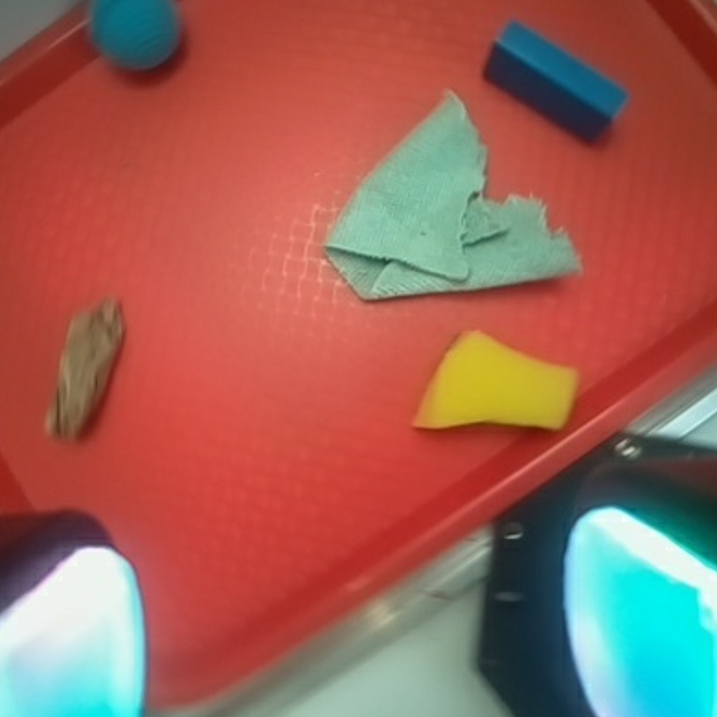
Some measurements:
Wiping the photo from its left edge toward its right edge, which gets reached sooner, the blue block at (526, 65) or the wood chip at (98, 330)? The wood chip.
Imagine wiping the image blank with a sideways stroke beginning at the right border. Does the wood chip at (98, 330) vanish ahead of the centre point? No.
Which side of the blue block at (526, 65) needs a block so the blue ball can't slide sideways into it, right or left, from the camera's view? Left.
